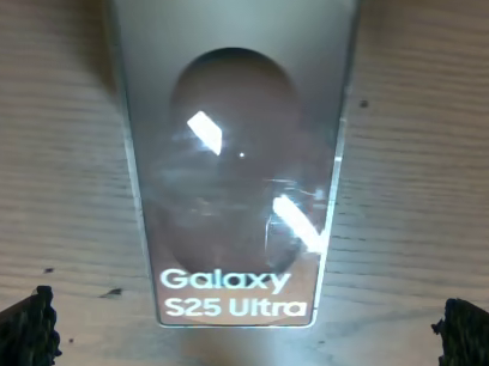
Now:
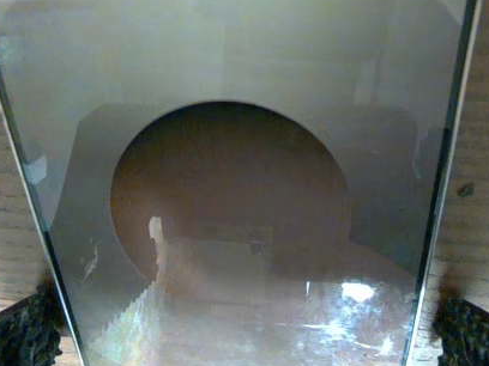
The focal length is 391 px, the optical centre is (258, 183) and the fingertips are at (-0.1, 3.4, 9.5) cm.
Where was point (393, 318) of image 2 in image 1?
[322, 175]
